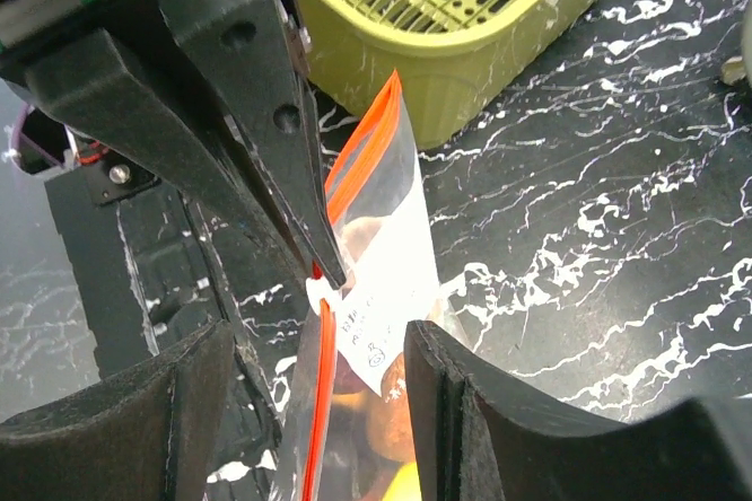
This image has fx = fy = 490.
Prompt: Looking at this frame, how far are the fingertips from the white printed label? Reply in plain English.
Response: 2.0 inches.

